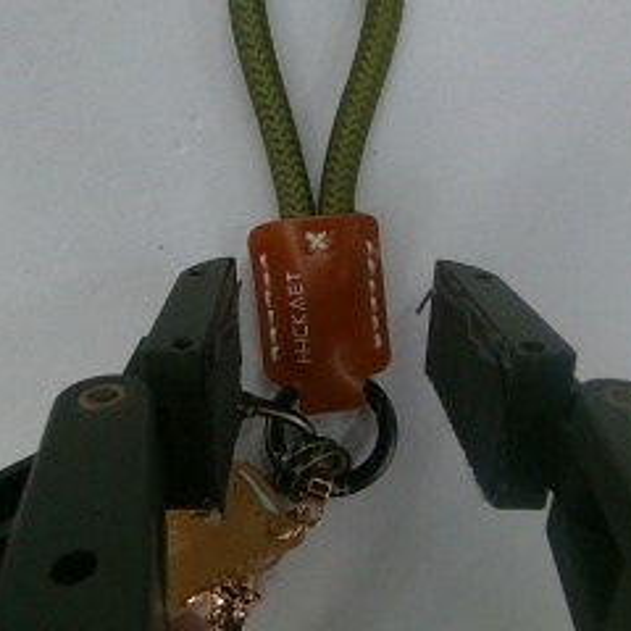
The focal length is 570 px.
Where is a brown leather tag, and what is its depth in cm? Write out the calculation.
Pixel: (314, 253)
Edge pixels: (311, 219), (333, 410)
Apparent size = sqrt((333 - 311)^2 + (410 - 219)^2) = 192 px
Actual size: about 3.8 cm
Distance from the camera = focal length * actual size / apparent size = 570 * 3.8 / 192 = 11.3 cm
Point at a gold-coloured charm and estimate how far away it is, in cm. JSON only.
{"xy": [224, 545], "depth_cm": 11.9}
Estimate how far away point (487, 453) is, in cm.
8.1
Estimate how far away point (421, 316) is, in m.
0.124
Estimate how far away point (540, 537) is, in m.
0.134
